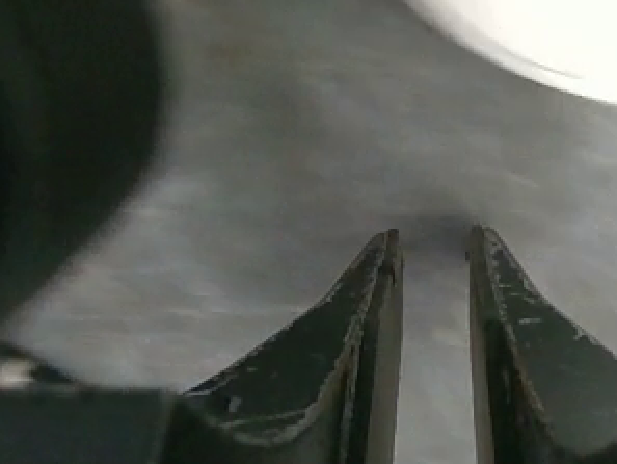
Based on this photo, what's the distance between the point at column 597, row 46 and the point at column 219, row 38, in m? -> 0.067 metres
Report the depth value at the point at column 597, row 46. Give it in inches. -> 4.1 inches
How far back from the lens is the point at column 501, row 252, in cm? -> 12.8 centimetres
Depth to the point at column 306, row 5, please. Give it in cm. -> 13.6 centimetres
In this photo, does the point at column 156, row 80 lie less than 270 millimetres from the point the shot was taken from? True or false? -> True
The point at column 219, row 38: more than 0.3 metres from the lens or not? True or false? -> False
